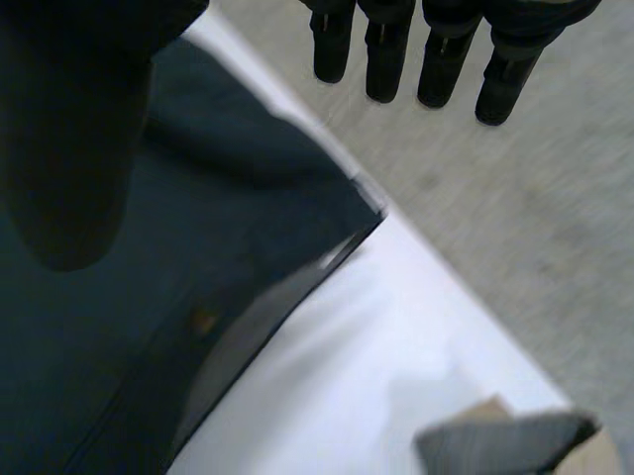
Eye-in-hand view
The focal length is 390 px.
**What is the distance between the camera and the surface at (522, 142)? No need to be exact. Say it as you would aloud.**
fifty-two centimetres

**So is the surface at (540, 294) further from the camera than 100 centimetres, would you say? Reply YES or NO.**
NO

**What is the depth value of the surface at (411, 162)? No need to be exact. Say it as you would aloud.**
sixty-one centimetres

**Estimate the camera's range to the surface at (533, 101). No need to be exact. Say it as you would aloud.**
fifty centimetres

